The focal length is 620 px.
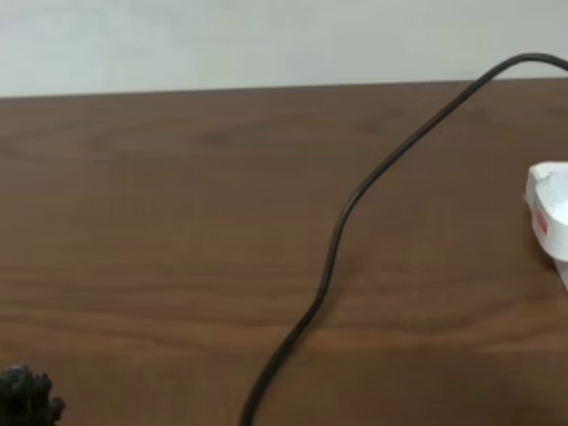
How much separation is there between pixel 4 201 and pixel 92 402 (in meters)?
0.227

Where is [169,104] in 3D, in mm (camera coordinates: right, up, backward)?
(-110, 107, -609)

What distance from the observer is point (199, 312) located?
14.19 inches

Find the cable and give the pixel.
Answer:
(331, 256)

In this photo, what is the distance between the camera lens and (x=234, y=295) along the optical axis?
37.0 centimetres

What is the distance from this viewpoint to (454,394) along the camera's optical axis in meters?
0.295

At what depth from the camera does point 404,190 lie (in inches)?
17.56

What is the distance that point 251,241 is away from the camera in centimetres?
41.2

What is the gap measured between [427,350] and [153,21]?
0.426 meters

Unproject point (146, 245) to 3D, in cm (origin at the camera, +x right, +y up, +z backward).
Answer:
(-9.0, -2.1, -41.9)

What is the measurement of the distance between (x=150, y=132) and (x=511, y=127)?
0.316 m

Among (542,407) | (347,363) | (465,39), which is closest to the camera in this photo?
(542,407)

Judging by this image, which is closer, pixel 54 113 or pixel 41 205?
pixel 41 205

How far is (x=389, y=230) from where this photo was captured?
40.8 centimetres

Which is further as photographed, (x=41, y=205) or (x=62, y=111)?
(x=62, y=111)

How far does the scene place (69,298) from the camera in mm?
382

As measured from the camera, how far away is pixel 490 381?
29.9cm

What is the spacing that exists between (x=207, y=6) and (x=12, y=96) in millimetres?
232
